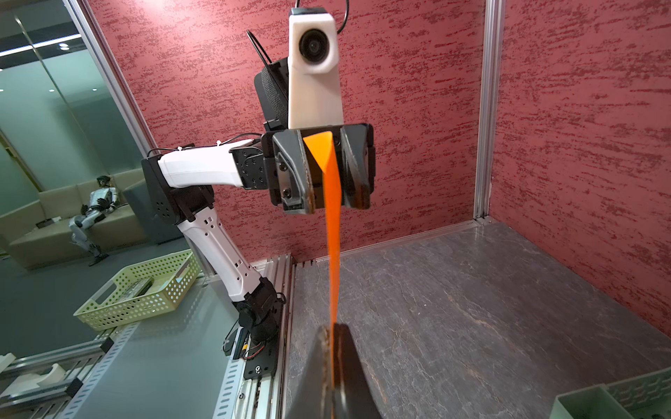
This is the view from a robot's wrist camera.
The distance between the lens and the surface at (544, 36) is 53.2cm.
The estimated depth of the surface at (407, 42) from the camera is 64.8cm.
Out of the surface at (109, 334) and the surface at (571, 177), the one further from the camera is the surface at (109, 334).
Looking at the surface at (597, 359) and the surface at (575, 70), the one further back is the surface at (575, 70).
